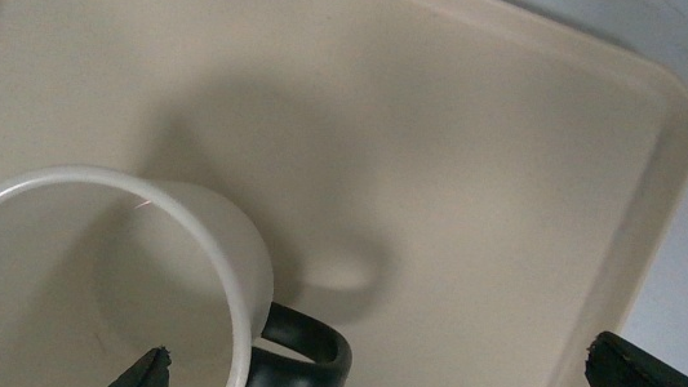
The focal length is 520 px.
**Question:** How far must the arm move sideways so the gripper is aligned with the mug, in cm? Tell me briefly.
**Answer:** Just about 11.1 cm to the left.

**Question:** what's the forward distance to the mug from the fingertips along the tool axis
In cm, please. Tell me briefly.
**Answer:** About 11.1 cm, forward only.

